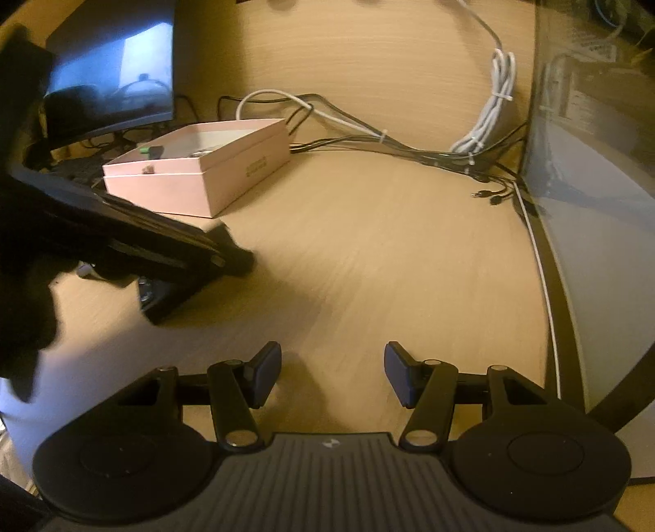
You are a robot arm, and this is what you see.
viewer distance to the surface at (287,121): 49.7 cm
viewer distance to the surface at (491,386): 7.1 cm
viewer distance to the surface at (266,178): 39.5 cm
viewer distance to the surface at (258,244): 26.6 cm
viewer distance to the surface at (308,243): 26.5 cm
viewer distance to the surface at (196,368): 16.4 cm
